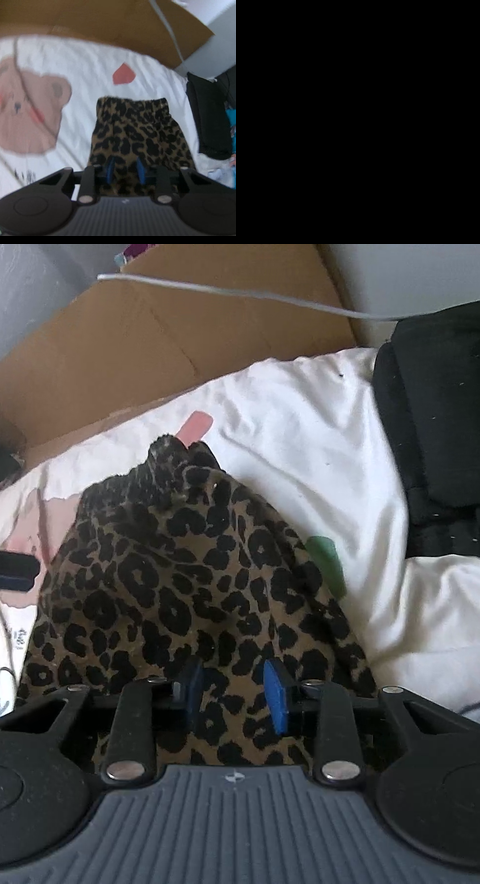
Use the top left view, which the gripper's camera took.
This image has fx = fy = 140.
Prompt: If you measured from the camera, would the surface at (71, 127) or the surface at (147, 59) be closer?
Response: The surface at (71, 127)

Prompt: If you measured from the camera, would the surface at (78, 76) or the surface at (210, 212) be closer?
Response: The surface at (210, 212)

Prompt: If you measured from the camera, would the surface at (11, 125) or the surface at (41, 66) be closer?
Response: The surface at (11, 125)

Prompt: depth of the surface at (77, 152)
(in m) No need to be exact.
Response: 0.20 m

